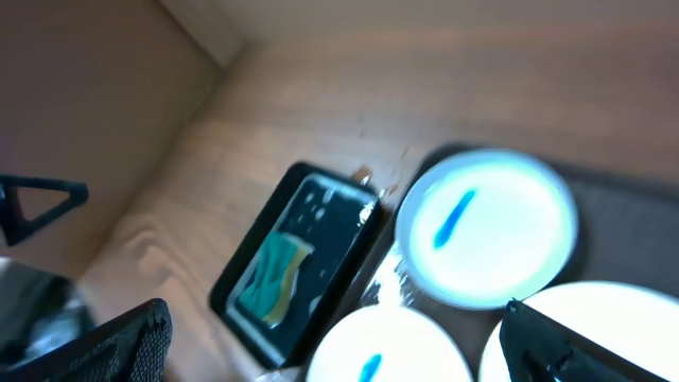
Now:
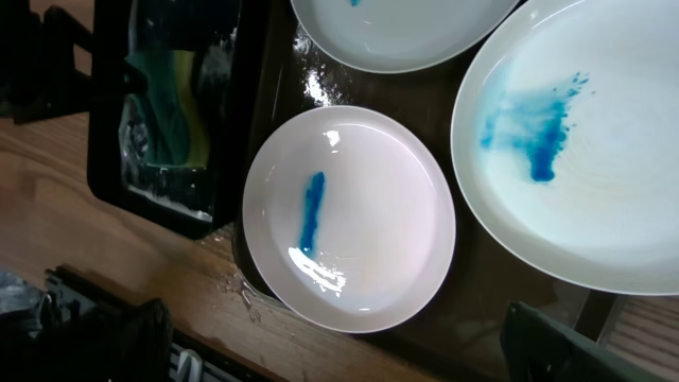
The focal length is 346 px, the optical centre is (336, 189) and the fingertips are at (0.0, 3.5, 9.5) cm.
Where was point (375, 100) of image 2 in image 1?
[434, 315]
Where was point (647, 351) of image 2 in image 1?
out of view
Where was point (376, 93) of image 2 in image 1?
[436, 309]
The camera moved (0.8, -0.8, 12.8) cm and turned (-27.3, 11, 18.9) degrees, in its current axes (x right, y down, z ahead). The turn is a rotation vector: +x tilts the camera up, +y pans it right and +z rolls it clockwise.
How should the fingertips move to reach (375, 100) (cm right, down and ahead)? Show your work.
In image 1: (434, 315)
Lens distortion: small, but the shift is too small to rely on once the turn is undone
Estimated depth ≈ 27.7 cm
Right of the camera = (x - centre x) * depth / focal length = (375 - 336) * 27.7 / 346 = 3.1 cm
Down from the camera = (y - centre y) * depth / focal length = (100 - 189) * 27.7 / 346 = -7.1 cm
From the fingertips = (right, down, depth) - fingertips = (3.1, -7.1, 27.7) - (0.0, 3.5, 9.5) = (3.1, -10.6, 18.2) cm
Is that point where the fingertips would close? no
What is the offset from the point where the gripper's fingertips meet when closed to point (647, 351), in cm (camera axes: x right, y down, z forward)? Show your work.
In image 1: out of view, so can't triangulate
Estimated depth ≈ 22.2 cm
Right of the camera ≈ 20.2 cm
Down from the camera ≈ 10.5 cm
From the fingertips = (right, down, depth) - fingertips = (20.2, 10.5, 22.2) - (0.0, 3.5, 9.5) = (20.2, 7.0, 12.7) cm
Is that point where the fingertips would close? no
